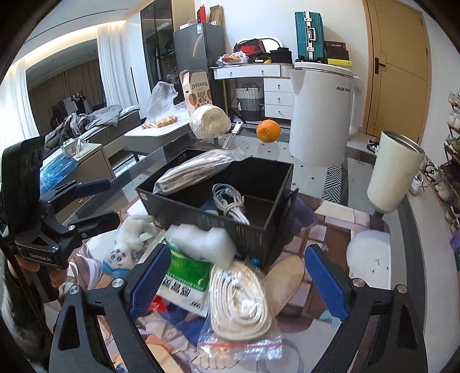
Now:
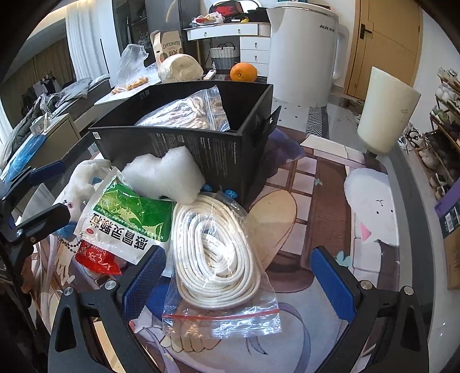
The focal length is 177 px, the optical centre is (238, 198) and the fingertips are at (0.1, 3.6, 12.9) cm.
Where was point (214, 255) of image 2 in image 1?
[240, 304]
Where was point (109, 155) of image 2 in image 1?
[154, 213]
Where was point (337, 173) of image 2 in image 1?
[343, 238]
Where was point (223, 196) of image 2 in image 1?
[249, 263]
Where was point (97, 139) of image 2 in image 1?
[144, 199]
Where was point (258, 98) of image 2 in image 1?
[280, 185]
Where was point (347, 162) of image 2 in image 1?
[353, 227]
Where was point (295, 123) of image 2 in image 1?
[312, 186]
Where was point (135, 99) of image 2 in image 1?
[174, 162]
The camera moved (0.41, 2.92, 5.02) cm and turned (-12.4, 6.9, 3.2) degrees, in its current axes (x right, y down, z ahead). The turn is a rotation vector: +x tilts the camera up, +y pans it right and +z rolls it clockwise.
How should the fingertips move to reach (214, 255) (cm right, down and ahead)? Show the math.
In image 1: (240, 304)
Lens distortion: too large to triangulate
Depth ≈ 11.4 cm
Right of the camera = (x - centre x) · depth / focal length = (214 - 238) · 11.4 / 177 = -1.5 cm
Down from the camera = (y - centre y) · depth / focal length = (255 - 198) · 11.4 / 177 = 3.7 cm
From the fingertips = (right, down, depth) - fingertips = (-1.5, 3.7, 11.4) - (0.1, 3.6, 12.9) = (-1.6, 0.1, -1.5) cm
Would the fingertips close on that exact spot? yes
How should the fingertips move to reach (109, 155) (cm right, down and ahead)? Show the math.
In image 1: (154, 213)
Lens distortion: too large to triangulate
Depth ≈ 15.0 cm
Right of the camera ≈ -14.0 cm
Down from the camera ≈ -4.7 cm
From the fingertips = (right, down, depth) - fingertips = (-14.0, -4.7, 15.0) - (0.1, 3.6, 12.9) = (-14.1, -8.3, 2.1) cm
Would the fingertips close on that exact spot? no
